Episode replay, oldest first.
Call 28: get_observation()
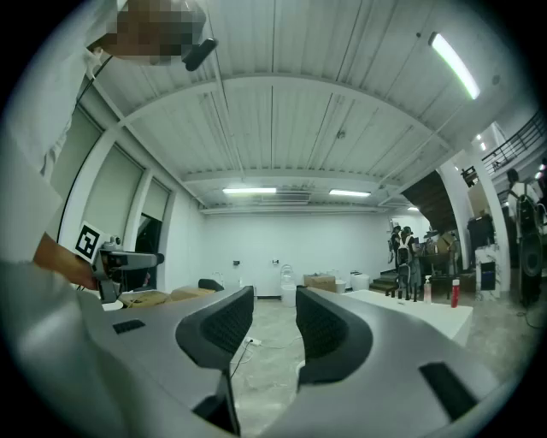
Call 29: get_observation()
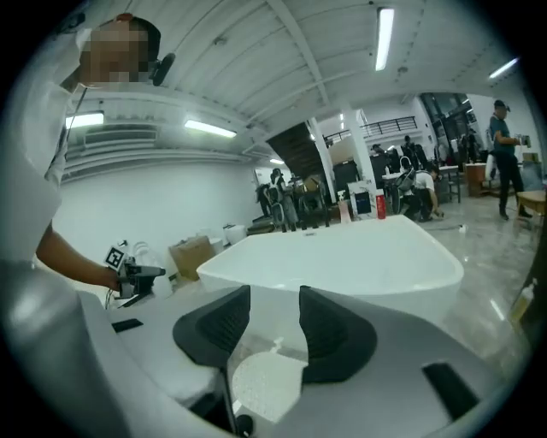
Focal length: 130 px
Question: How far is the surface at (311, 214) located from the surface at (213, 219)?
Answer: 257 cm

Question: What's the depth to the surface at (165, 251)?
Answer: 220 cm

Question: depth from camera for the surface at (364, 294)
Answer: 31 cm

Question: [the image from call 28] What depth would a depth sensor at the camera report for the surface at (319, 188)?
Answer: 324 cm

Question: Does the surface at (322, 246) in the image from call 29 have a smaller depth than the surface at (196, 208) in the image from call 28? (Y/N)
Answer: Y

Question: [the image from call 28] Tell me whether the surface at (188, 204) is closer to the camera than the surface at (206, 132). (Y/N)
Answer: N

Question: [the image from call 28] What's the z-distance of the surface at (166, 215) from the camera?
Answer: 234 cm

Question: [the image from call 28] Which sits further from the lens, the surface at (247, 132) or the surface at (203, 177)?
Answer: The surface at (203, 177)

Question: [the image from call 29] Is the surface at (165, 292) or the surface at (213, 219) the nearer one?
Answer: The surface at (165, 292)

